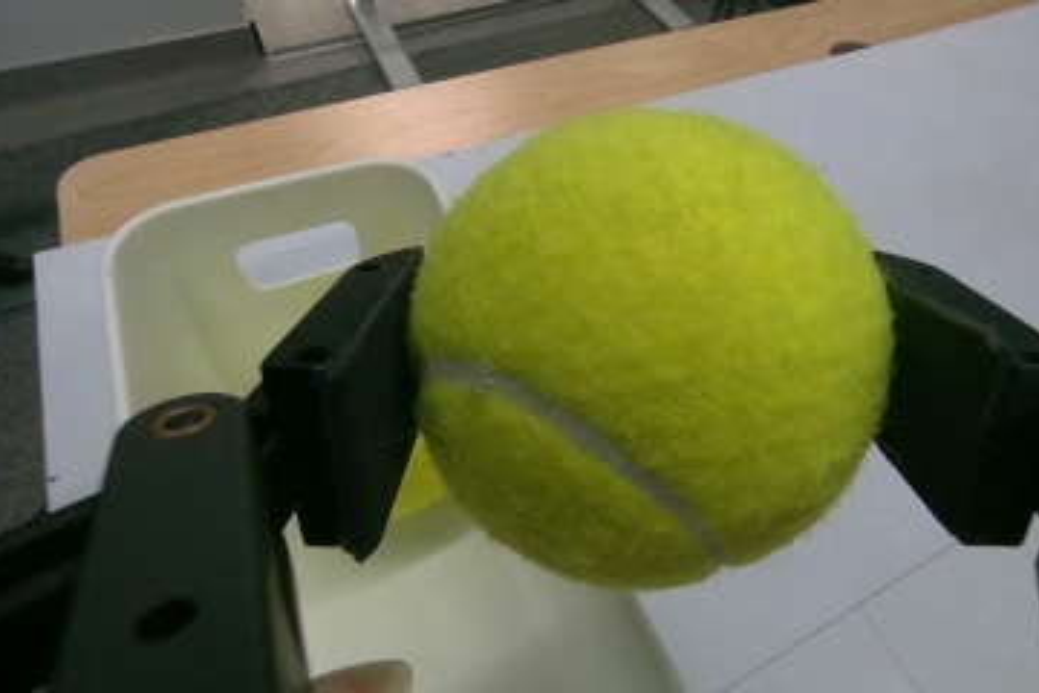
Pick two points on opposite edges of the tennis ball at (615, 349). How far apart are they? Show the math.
Actual size ≈ 6.7 cm
Endpoints: (414, 349), (890, 349)
Size in pixels = 890 - 414 = 476 px
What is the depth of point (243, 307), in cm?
22.9
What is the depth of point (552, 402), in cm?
7.6
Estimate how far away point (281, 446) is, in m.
0.08
